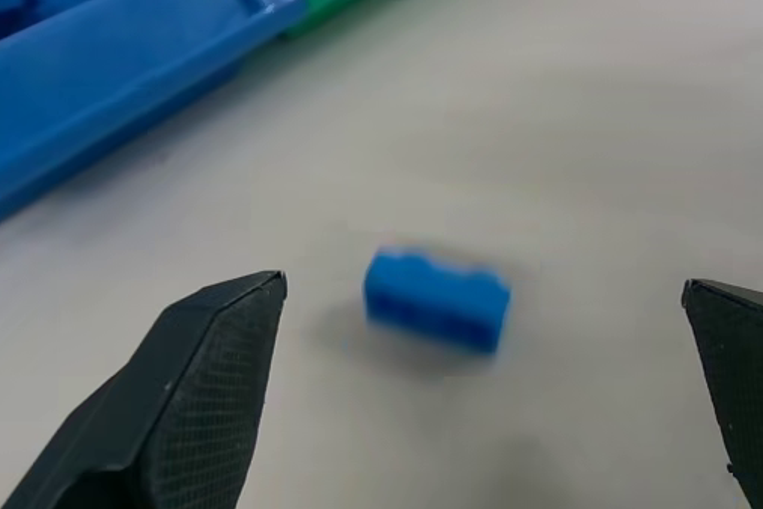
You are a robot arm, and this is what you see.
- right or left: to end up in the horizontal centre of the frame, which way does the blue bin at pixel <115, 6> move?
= right
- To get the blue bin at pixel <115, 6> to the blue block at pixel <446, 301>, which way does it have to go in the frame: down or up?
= down
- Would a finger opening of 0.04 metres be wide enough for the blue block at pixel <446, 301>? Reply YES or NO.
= YES.
